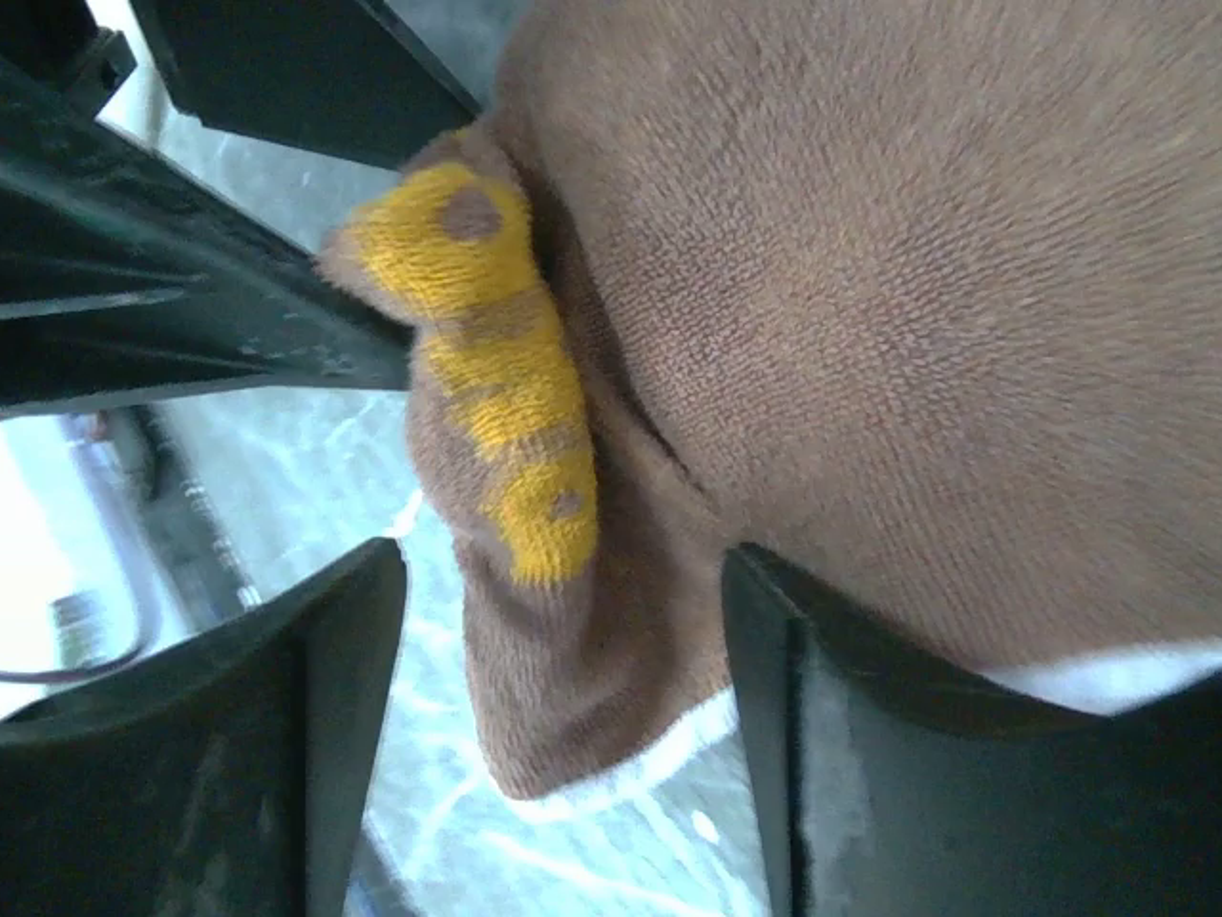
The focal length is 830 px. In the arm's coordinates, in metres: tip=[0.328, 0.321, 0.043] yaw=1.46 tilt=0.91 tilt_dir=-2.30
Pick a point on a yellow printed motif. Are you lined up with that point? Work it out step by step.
Yellow printed motif: at (442, 234)
Where the gripper would land if it went straight down: (563, 558)
Offset right in the image: about -0.009 m
Offset up in the image: about 0.058 m
Image right, in the arm's axes = (cos(yaw), sin(yaw)) = (cos(1.46), sin(1.46)) = (0.111, 0.994)
Image up, in the arm's axes = (-sin(yaw), cos(yaw)) = (-0.994, 0.111)
Move = offset right * image right + offset up * image up = -0.009 * (0.111, 0.994) + 0.058 * (-0.994, 0.111) = (-0.059, -0.003) m
New position = tip + move = (0.328, 0.321) + (-0.059, -0.003) = (0.269, 0.318) m
Length of the move = sqrt((-0.059)^2 + (-0.003)^2) = 0.059 m
Lined up (within 0.02 m)? 0.059 >= 0.02, so no
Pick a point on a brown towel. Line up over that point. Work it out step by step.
Brown towel: at (948, 314)
Where the gripper would land if it went straight down: (563, 558)
Offset right in the image: about 0.049 m
Offset up in the image: about 0.048 m
Image right, in the arm's axes = (cos(yaw), sin(yaw)) = (cos(1.46), sin(1.46)) = (0.111, 0.994)
Image up, in the arm's axes = (-sin(yaw), cos(yaw)) = (-0.994, 0.111)
Move = offset right * image right + offset up * image up = 0.049 * (0.111, 0.994) + 0.048 * (-0.994, 0.111) = (-0.042, 0.054) m
New position = tip + move = (0.328, 0.321) + (-0.042, 0.054) = (0.286, 0.375) m
Length of the move = sqrt((-0.042)^2 + 0.054^2) = 0.068 m
Lined up already (within 0.02 m)? 0.068 >= 0.02, so no
